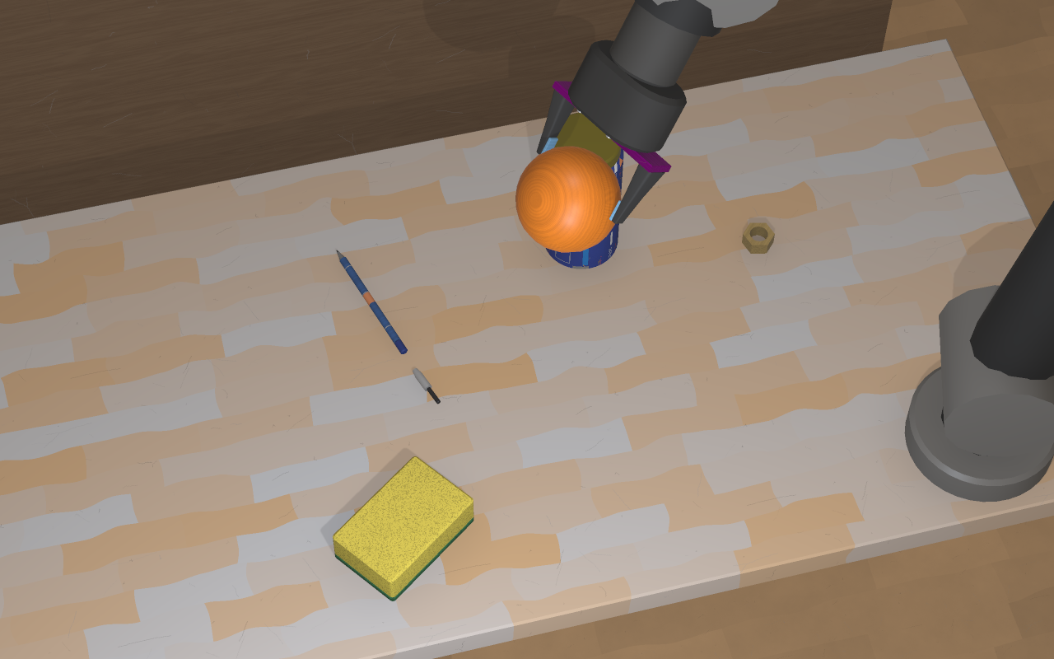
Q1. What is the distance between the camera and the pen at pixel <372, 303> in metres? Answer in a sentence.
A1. Its depth is about 2.09 m.

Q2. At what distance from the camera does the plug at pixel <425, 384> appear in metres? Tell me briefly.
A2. 2.04 m.

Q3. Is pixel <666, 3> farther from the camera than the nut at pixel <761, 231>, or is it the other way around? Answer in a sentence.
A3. The nut at pixel <761, 231> sits farther back.

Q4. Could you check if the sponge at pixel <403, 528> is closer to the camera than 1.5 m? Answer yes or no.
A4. No

